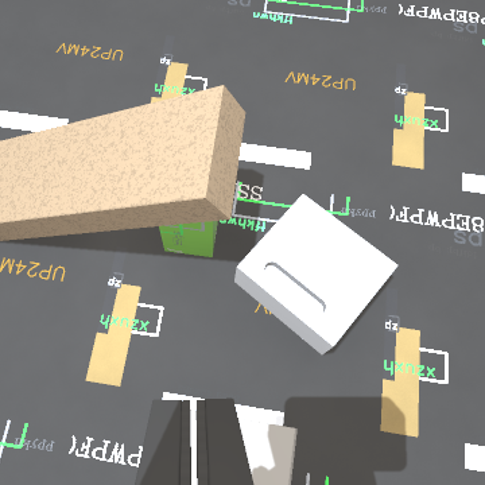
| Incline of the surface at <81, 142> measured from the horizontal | 30° |
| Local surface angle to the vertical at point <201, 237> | 0° |
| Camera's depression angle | 69° |
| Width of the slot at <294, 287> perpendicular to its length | 1 cm |
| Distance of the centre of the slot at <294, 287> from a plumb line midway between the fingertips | 10 cm |
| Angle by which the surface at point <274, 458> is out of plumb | 64° |
